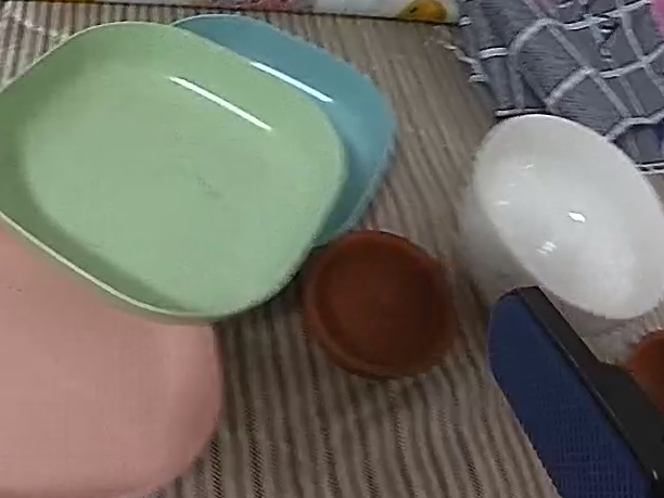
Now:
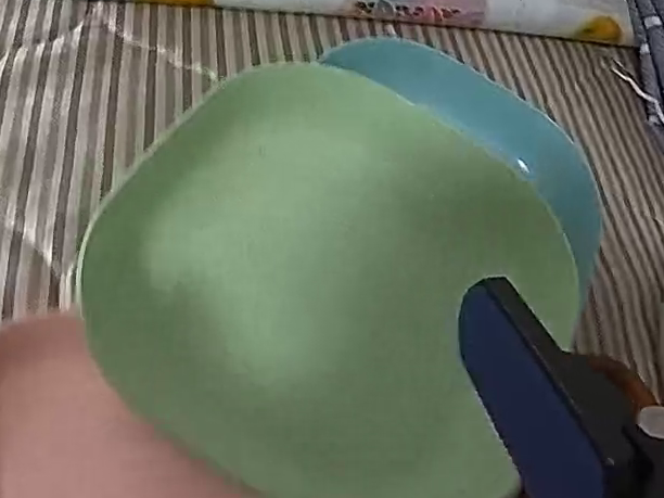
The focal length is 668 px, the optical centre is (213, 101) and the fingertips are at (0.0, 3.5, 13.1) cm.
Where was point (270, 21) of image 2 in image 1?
[139, 10]
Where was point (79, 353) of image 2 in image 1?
out of view
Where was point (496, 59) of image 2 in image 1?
[328, 35]
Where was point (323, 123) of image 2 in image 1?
[150, 63]
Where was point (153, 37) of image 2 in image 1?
[48, 24]
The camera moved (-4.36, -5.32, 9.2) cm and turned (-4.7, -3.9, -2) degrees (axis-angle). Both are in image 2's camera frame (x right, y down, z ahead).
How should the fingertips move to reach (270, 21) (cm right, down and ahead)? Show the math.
Same point in image 1: (139, 10)
Lens distortion: small
With the camera's turn undone = (139, 10) rotated by (4.7, 3.9, 2) degrees = (188, -48)
Shift in x = 188 - 270 = -82 px
Pixels from centre = 188 - 213 = -25 px
Depth = (focal length * move right - pixels from centre * move ahead) / shift = (668 * (-4.36) - (-25) * 9.2) / (-82) = (-2912.48 - (-230)) / (-82) = -2682.48 / (-82) = 32.7 cm
Right of the camera = (x - centre x) * depth / focal length = (270 - 213) * 32.7 / 668 = 2.8 cm
Down from the camera = (y - centre y) * depth / focal length = (21 - 101) * 32.7 / 668 = -3.9 cm
From the fingertips = (right, down, depth) - fingertips = (2.8, -3.9, 32.7) - (0.0, 3.5, 13.1) = (2.8, -7.4, 19.6) cm
Between the fingers? no
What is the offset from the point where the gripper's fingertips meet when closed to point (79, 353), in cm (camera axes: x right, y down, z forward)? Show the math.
Same point in image 1: out of view, so can't triangulate
Depth by eye: about 19.8 cm
Right of the camera: about -4.2 cm
Down from the camera: about 8.0 cm
From the fingertips = (right, down, depth) - fingertips = (-4.2, 8.0, 19.8) - (0.0, 3.5, 13.1) = (-4.2, 4.5, 6.7) cm
Between the fingers? no
